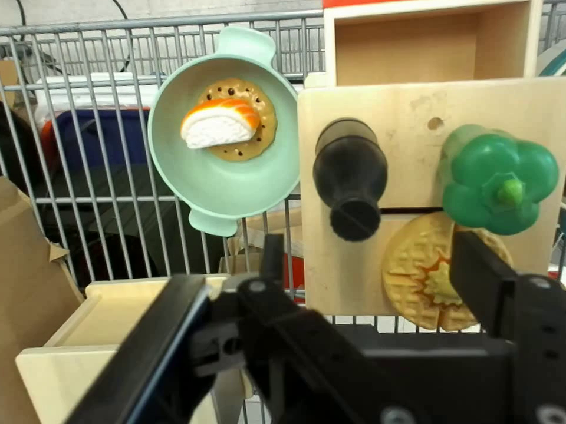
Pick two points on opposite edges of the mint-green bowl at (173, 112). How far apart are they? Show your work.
Real span ≈ 11.8 cm
Opposite edges: (187, 62), (278, 203)
Span in pixels = √((278 − 187)² + (203 − 62)²) = 168 px
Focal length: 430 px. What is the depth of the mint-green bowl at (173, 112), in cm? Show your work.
Distance from the camera = focal length × real span ÷ span in pixels = 430 × 11.8 ÷ 168 = 30.2 cm
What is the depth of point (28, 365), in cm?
33.3
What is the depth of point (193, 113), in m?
0.312
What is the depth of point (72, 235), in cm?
50.8
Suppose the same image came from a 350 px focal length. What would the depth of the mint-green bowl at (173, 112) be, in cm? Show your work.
Distance from the camera = focal length × real span ÷ span in pixels = 350 × 11.8 ÷ 168 = 24.6 cm
